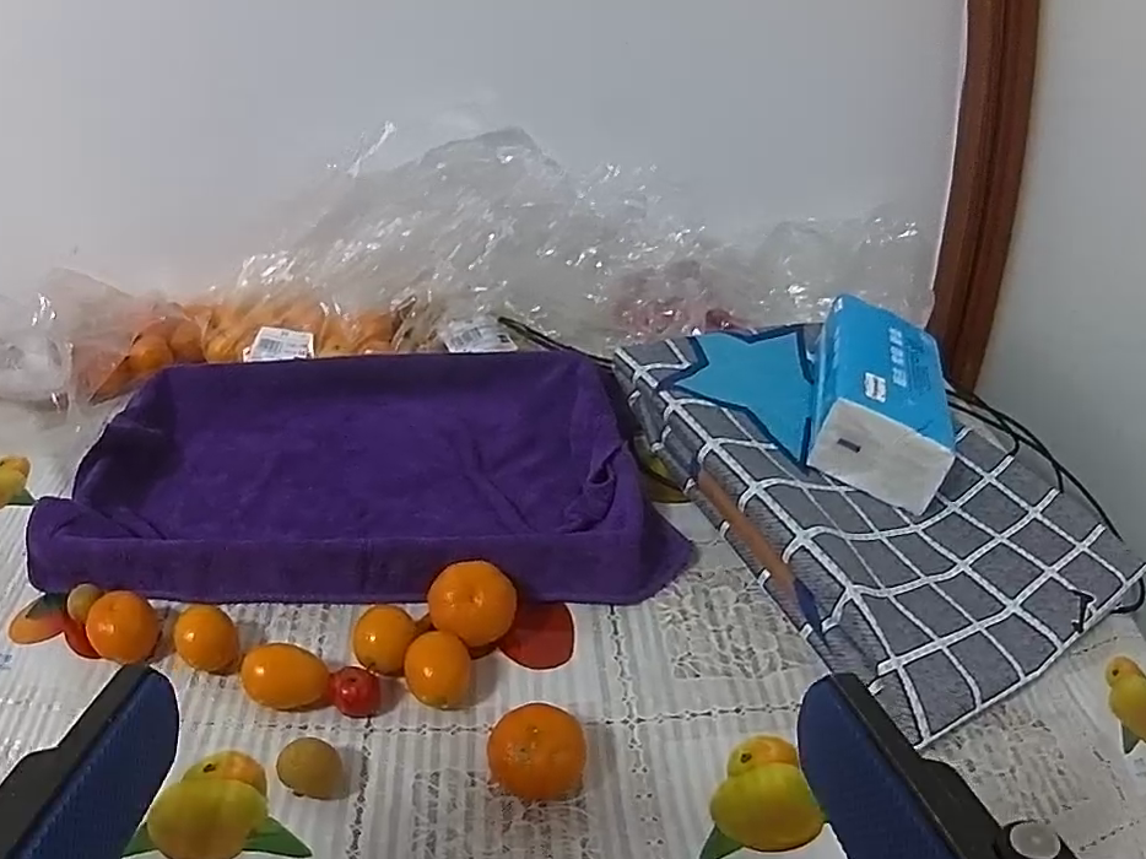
To fit around the lone orange, the fingers should spread 4.2 cm.
Of the lone orange and the purple tray, the camera is farther from the purple tray.
Straight-line distance, the purple tray seen at (339,462) to the lone orange seen at (535,749): 26.6 cm.
